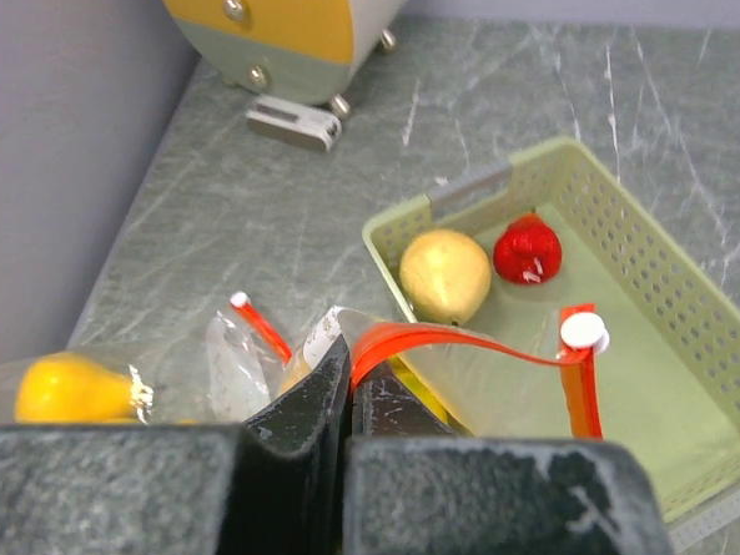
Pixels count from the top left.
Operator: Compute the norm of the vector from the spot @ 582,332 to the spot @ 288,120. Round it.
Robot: A string stretched from the spot @ 582,332 to the spot @ 288,120 would measure 44cm.
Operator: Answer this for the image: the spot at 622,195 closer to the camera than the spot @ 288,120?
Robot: Yes
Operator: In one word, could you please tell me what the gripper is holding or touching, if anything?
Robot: Bag
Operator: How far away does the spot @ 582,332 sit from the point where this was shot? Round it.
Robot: The depth of the spot @ 582,332 is 18cm.
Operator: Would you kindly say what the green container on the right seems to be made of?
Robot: Plastic
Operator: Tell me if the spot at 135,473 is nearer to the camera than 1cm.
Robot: No
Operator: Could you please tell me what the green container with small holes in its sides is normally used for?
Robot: Holding or storing items
